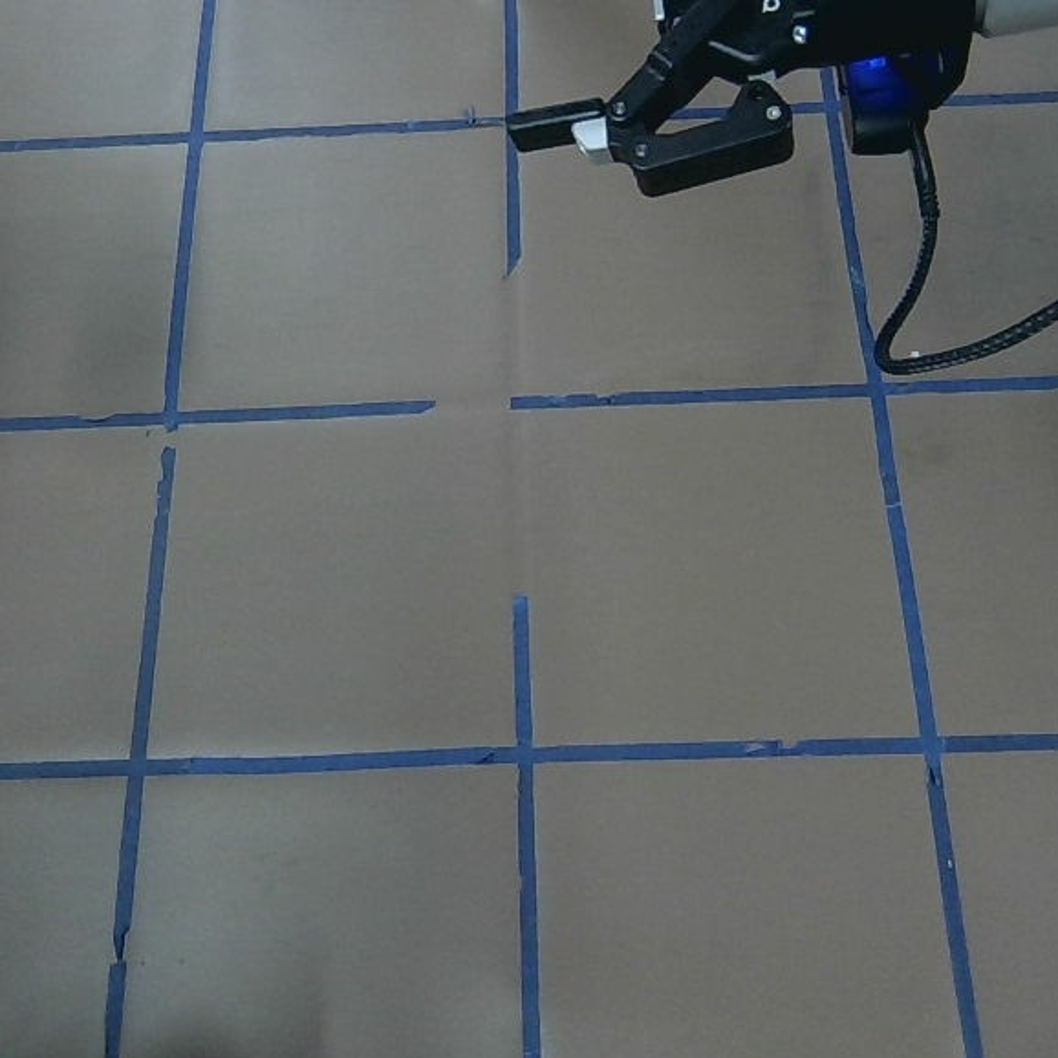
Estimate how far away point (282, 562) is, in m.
0.843
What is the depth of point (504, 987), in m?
0.729
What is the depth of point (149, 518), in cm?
86.4
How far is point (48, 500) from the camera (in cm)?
87.2
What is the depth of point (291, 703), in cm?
80.3
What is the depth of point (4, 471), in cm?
88.5
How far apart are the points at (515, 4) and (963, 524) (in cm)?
53.3
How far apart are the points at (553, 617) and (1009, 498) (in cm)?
30.8
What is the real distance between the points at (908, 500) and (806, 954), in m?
0.291
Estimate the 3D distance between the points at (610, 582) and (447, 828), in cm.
18.5
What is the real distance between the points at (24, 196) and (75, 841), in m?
0.487
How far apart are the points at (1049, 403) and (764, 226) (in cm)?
23.2
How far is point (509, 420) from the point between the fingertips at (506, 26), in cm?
40.3
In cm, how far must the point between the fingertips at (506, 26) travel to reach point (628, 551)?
41.6
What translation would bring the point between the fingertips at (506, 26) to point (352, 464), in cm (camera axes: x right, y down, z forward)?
-10.0, 18.4, 36.7
